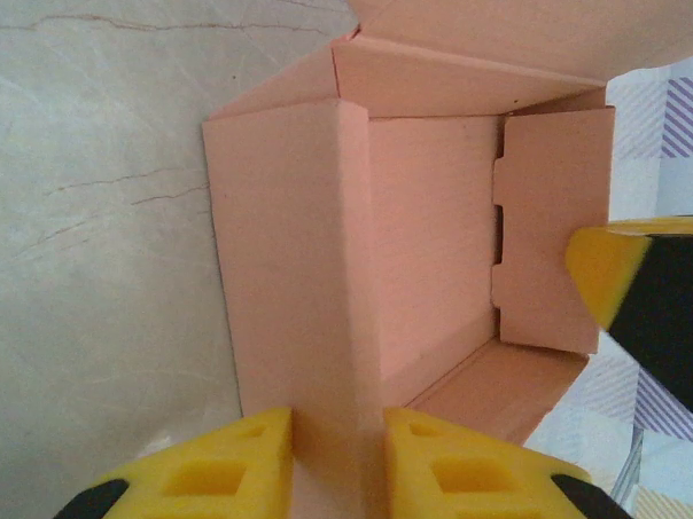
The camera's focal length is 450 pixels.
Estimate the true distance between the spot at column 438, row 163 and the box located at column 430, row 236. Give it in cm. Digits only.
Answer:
2.6
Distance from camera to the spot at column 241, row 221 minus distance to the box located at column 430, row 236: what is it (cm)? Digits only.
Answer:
-7.1
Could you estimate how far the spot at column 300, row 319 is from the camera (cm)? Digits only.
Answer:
8.4
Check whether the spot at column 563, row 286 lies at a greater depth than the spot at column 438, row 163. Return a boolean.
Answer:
True
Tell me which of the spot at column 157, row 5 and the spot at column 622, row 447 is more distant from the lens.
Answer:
spot at column 622, row 447
